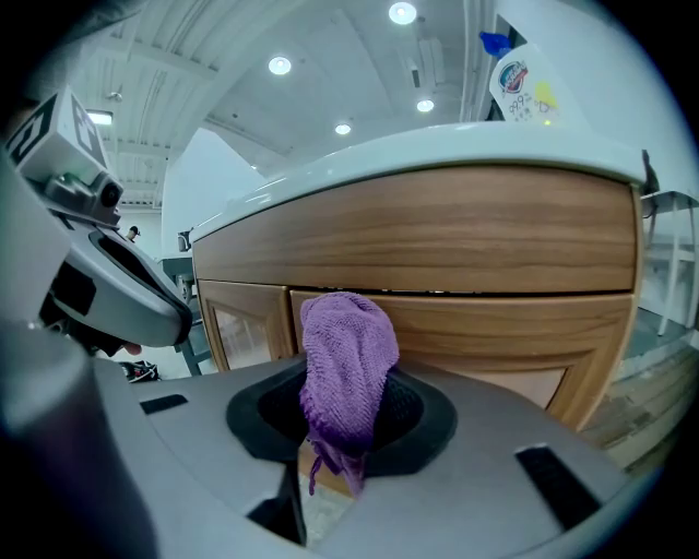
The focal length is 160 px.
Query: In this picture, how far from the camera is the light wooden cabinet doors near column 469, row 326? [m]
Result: About 0.079 m.
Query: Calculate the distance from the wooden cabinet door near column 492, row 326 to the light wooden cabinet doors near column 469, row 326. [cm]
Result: About 1.4 cm.
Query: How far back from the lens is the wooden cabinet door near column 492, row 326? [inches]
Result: About 2.9 in.
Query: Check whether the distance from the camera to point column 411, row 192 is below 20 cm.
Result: Yes.
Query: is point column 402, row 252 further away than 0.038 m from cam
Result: Yes.
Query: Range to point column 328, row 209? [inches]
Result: About 4.3 in.
